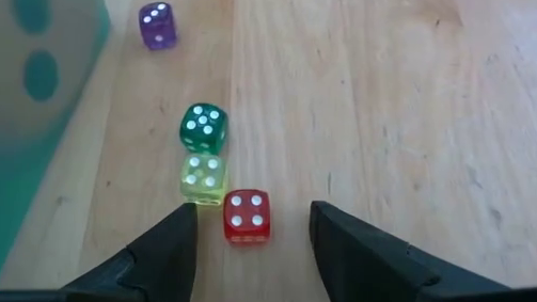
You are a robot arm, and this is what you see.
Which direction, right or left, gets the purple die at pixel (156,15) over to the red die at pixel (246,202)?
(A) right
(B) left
A
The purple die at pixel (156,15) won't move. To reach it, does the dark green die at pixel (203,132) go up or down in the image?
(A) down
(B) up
B
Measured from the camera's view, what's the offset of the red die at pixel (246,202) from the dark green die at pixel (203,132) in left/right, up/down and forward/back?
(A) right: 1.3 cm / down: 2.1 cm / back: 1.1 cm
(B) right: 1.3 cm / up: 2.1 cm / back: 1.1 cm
A
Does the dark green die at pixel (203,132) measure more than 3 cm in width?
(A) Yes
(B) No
B
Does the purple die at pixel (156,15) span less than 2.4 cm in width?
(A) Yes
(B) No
A
